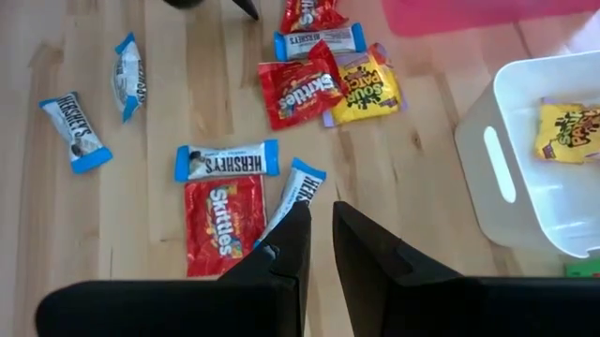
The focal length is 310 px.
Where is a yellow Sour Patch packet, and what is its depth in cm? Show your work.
Position in the image: (567, 140)
Edges: (567, 104), (567, 162)
Apparent size = 162 − 104 = 58 px
Actual size ≈ 5.1 cm
Distance = focal length × actual size / apparent size = 310 × 5.1 / 58 = 27.3 cm
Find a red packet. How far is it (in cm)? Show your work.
Position in the image: (226, 221)
Edges: (187, 227), (264, 224)
Apparent size = √((264 − 187)² + (227 − 224)²) = 77 px
Actual size ≈ 7.0 cm
Distance = focal length × actual size / apparent size = 310 × 7.0 / 77 = 28.2 cm
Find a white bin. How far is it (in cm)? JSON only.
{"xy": [526, 220], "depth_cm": 19.9}
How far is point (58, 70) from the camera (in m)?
0.323
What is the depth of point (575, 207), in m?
0.262
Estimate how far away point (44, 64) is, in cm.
32.6
